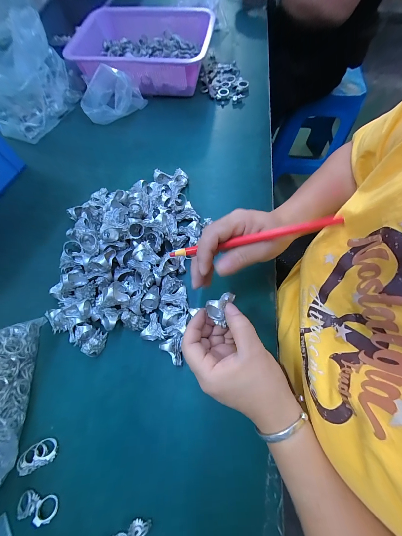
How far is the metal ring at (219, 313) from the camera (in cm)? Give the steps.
Edges: (229, 292), (219, 326)
Physical size across the line of sight ≈ 3.8 cm
Size in the image = √((229 − 219)² + (326 − 292)²) = 35 px
Focal length ≈ 210 px
Depth = focal length × physical size ÷ size in the image = 210 × 3.8 ÷ 35 = 22.8 cm
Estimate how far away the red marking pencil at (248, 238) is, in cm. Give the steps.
Edges: (170, 257), (344, 219)
Physical size across the line of sight ≈ 17.8 cm
Size in the image = √((344 − 170)² + (257 − 219)²) = 178 px
Depth = focal length × physical size ÷ size in the image = 210 × 17.8 ÷ 178 = 21.0 cm
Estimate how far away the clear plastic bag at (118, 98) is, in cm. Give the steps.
Edges: (99, 65), (136, 111)
Physical size across the line of sight ≈ 12.3 cm
Size in the image = √((136 − 99)² + (111 − 65)²) = 59 px
Depth = focal length × physical size ÷ size in the image = 210 × 12.3 ÷ 59 = 43.8 cm
